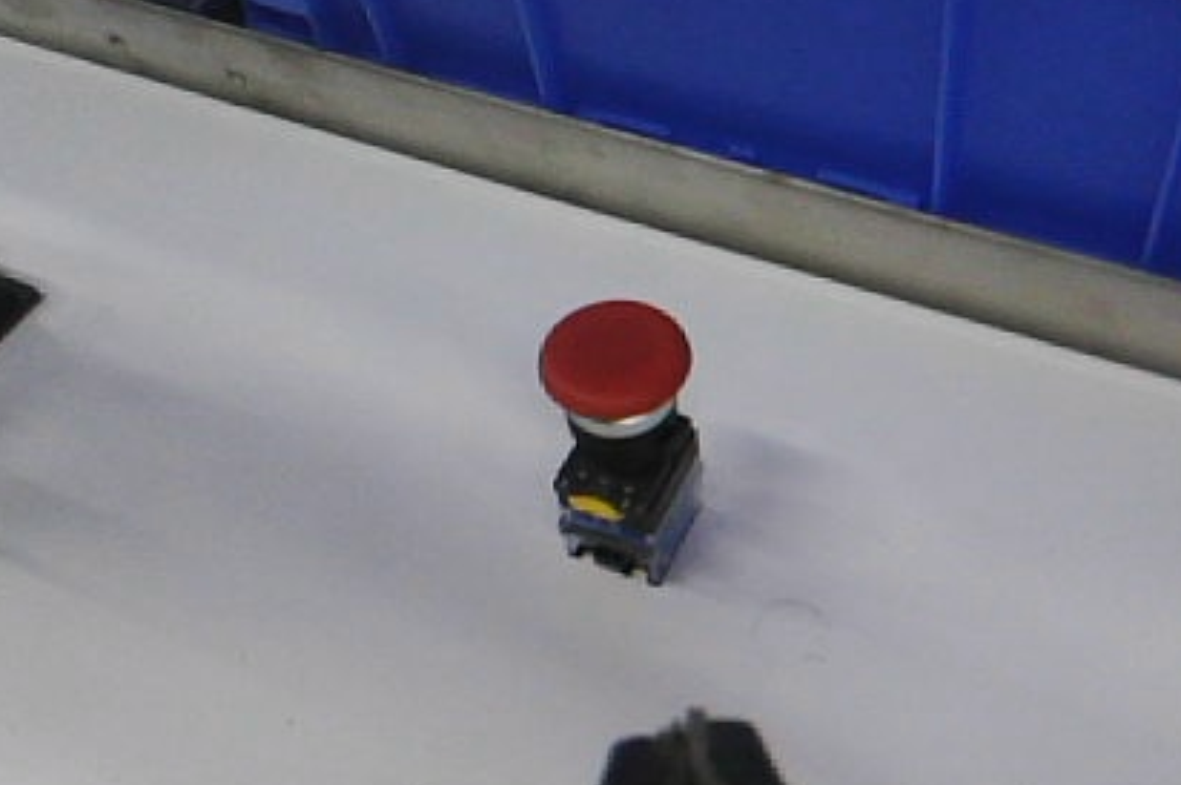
Width-wise, the red-capped push button comes in at 38mm.
